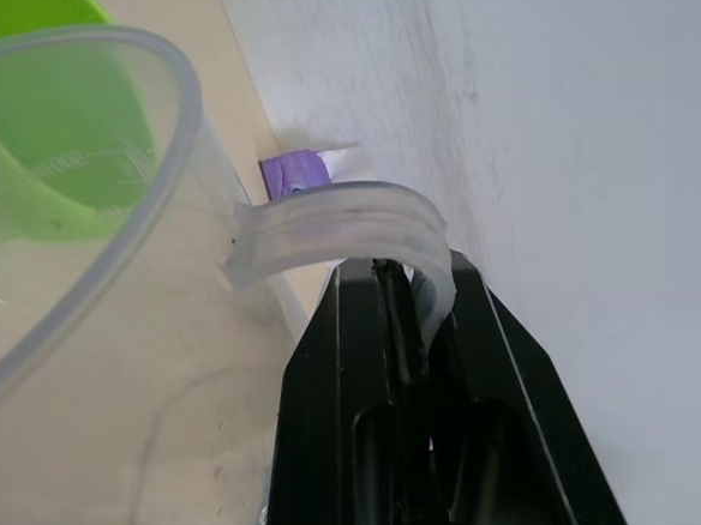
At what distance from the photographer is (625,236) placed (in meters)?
0.609

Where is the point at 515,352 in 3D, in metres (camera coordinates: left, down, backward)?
(-0.022, 0.012, -0.062)

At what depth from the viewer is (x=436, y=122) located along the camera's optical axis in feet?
2.241

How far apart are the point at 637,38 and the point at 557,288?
0.379 metres

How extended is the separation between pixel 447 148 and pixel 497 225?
0.485ft

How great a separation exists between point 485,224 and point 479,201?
4.1cm

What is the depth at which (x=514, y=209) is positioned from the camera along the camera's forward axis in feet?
2.265

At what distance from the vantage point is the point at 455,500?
6.6 cm

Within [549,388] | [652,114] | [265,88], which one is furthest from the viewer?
[265,88]

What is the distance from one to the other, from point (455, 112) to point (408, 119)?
0.067 metres

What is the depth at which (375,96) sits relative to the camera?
670 mm

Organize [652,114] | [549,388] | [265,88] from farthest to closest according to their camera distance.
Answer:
[265,88]
[652,114]
[549,388]

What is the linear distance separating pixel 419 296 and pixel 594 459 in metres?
0.032

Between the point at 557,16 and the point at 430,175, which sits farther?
the point at 430,175

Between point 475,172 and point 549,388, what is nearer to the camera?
point 549,388

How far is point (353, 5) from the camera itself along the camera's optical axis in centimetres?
61.3

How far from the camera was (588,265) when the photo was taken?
669 mm

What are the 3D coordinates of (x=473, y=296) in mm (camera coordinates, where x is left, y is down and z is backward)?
(-18, 5, -68)

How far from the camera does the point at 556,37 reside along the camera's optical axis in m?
0.511

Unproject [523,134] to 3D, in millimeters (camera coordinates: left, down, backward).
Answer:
(-226, -166, -607)

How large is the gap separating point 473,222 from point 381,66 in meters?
0.283

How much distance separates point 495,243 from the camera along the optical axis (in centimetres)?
76.3

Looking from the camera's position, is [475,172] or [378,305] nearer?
[378,305]
